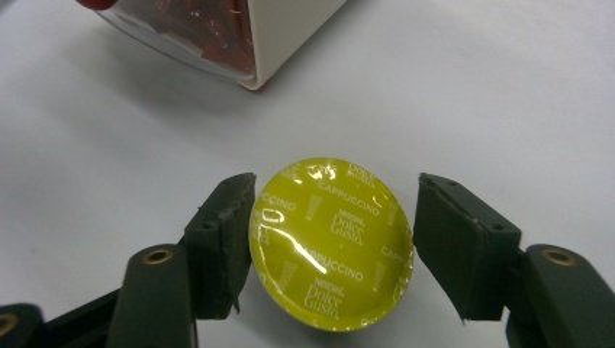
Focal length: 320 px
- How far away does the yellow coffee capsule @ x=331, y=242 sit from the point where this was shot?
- 8.8 cm
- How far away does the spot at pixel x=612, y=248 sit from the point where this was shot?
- 13.7 cm
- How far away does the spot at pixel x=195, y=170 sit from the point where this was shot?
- 14.7 cm
